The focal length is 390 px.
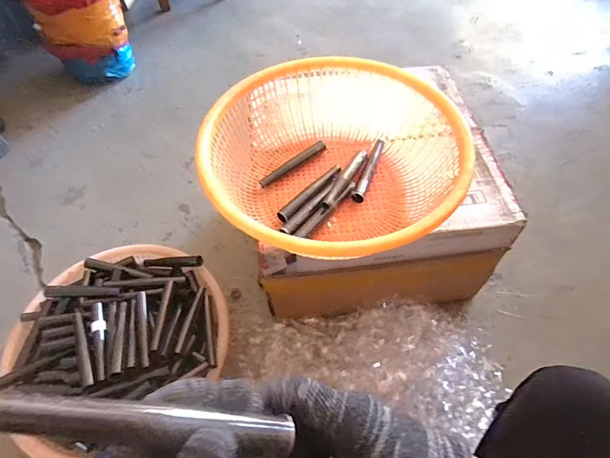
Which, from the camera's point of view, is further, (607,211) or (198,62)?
(198,62)

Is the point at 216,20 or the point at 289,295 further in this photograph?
the point at 216,20

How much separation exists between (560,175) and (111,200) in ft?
3.974

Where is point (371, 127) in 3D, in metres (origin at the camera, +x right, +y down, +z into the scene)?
(0.128, -0.193, 0.742)

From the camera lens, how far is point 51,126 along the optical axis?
1.206m

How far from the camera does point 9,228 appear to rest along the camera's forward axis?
1.011m

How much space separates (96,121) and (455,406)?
1.252 metres

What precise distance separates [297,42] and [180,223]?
810 mm

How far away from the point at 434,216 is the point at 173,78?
1.097 metres

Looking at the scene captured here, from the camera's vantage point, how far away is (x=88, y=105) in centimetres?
125.9

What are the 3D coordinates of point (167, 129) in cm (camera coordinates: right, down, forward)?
(-42.0, -30.2, 118.2)

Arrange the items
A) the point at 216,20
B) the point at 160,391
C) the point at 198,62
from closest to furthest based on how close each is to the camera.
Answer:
the point at 160,391
the point at 198,62
the point at 216,20

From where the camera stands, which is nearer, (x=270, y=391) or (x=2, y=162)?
(x=270, y=391)

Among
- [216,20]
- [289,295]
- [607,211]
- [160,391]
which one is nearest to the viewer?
[160,391]

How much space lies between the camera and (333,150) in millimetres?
735

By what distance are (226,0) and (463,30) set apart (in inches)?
37.17

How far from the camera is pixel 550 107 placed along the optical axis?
124.6 centimetres

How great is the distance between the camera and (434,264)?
2.476 ft

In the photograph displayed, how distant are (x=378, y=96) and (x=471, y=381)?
0.560 meters

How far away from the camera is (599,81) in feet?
3.908

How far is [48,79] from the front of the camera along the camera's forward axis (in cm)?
133.8

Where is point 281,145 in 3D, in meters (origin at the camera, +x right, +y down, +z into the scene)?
(-0.045, -0.161, 0.750)

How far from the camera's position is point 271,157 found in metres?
0.733
